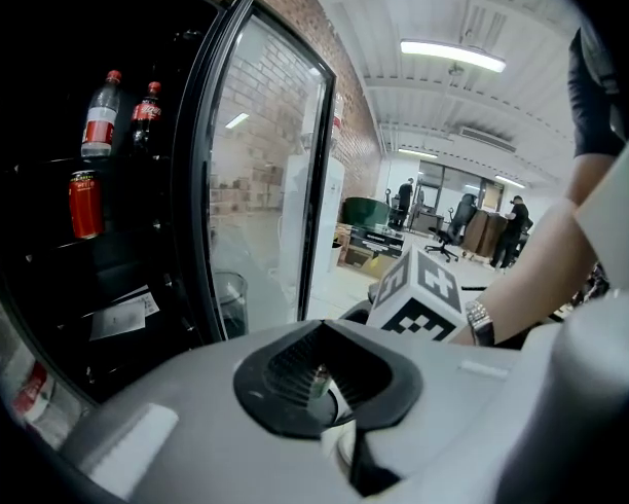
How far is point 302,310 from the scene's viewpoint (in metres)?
0.613

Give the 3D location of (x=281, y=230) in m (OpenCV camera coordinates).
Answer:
(-0.093, -0.059, 0.426)

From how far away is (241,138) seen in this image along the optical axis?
238 mm

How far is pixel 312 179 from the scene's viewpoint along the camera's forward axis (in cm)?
44.8

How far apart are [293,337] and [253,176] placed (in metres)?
0.322

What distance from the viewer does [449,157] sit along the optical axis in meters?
3.187

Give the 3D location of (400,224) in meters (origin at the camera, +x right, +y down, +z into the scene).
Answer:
(2.268, -0.711, 3.749)

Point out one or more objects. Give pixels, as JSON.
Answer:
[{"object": "open glass door", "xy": [257, 190]}, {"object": "fridge", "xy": [46, 294]}]

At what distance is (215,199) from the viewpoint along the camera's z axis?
9.60 inches

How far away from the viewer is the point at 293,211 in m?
0.442

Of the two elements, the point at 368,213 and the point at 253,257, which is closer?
the point at 253,257

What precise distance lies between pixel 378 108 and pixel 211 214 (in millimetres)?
3891

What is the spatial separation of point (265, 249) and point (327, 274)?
2.772ft

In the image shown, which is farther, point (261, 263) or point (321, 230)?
point (321, 230)

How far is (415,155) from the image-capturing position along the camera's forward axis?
140.31 inches

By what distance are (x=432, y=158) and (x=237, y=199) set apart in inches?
217.07

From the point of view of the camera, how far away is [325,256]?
1.072 m

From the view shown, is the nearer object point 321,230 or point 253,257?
point 253,257
